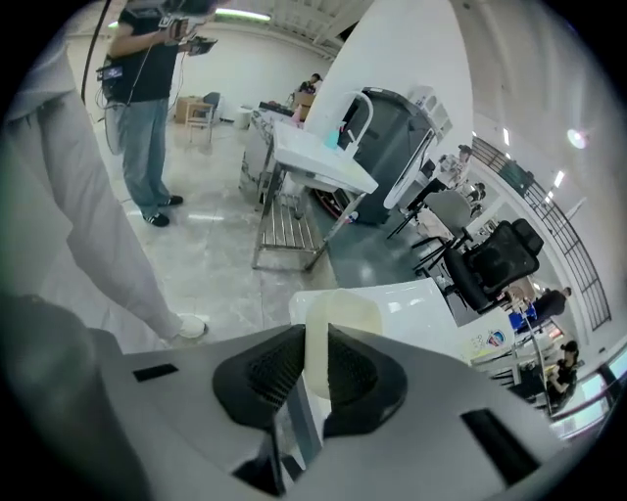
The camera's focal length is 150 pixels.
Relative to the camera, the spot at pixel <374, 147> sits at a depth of 85.3 centimeters.
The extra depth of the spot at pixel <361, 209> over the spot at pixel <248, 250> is 16.2 centimeters.
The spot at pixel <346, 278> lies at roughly 88.4 centimeters from the camera.
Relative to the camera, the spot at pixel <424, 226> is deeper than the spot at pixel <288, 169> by 65.3 centimeters.
